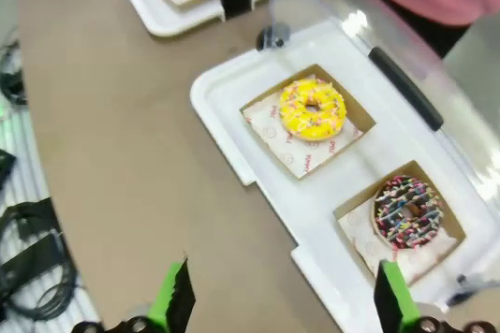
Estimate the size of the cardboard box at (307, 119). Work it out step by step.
Physical span ≈ 13.2 cm
Edges: (278, 83), (337, 155)
Span in pixels = √((337 − 278)² + (155 − 83)²) = 93 px
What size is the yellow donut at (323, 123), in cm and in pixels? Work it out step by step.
Physical span ≈ 9.0 cm
Edges: (280, 109), (345, 109)
Span in pixels = 345 − 280 = 65 px
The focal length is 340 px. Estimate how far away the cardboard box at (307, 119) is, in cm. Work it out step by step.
Depth = focal length × physical span / span in pixels = 340 × 13.2 / 93 = 48.3 cm
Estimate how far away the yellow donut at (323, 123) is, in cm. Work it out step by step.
Depth = focal length × physical span / span in pixels = 340 × 9.0 / 65 = 47.1 cm
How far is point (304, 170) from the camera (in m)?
0.449
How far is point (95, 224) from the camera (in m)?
0.412
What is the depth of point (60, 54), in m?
0.508
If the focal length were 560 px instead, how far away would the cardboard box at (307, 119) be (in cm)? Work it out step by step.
Depth = focal length × physical span / span in pixels = 560 × 13.2 / 93 = 79.5 cm
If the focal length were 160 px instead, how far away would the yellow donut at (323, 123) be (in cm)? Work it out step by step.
Depth = focal length × physical span / span in pixels = 160 × 9.0 / 65 = 22.2 cm
